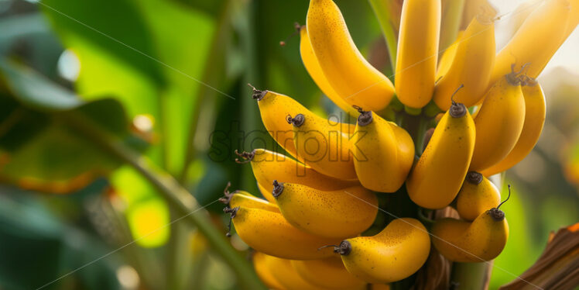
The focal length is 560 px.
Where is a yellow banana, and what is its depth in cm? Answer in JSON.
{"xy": [286, 172], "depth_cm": 51.7}
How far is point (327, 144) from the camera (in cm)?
46.9
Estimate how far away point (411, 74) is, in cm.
47.6
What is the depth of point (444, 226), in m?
0.483
